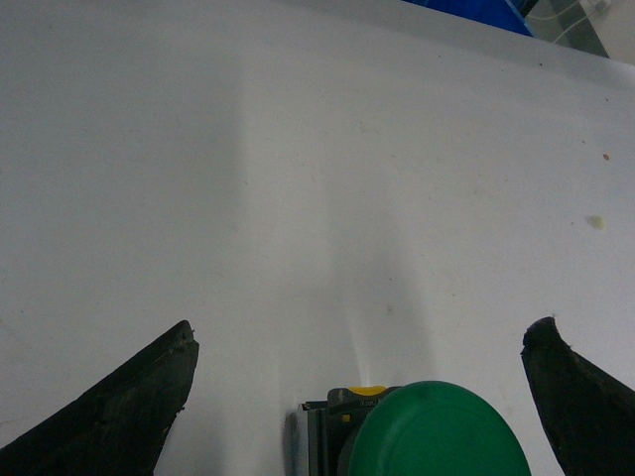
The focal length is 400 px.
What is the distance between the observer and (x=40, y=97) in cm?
15.3

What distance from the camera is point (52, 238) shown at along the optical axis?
133 mm

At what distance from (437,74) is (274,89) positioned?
0.104m

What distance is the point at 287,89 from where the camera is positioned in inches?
7.62

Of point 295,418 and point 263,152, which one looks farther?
point 263,152

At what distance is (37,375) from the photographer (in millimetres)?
116

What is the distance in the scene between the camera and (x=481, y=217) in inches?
7.77

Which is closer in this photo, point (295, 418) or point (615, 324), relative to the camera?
point (295, 418)

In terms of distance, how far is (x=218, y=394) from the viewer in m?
0.128

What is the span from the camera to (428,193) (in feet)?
0.634

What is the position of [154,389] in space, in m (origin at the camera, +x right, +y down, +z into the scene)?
(-0.035, 0.030, 0.083)

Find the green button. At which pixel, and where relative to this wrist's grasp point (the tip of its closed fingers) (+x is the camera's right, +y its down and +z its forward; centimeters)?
(427, 436), offset (0.9, 1.1, -3.2)

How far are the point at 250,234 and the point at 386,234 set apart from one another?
0.195ft

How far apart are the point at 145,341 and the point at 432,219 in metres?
0.131

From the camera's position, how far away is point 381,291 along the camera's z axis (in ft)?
0.532

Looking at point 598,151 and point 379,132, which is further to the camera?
point 598,151

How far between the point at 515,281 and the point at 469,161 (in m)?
0.068

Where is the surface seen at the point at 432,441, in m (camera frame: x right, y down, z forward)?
(0.019, 0.035, 0.069)
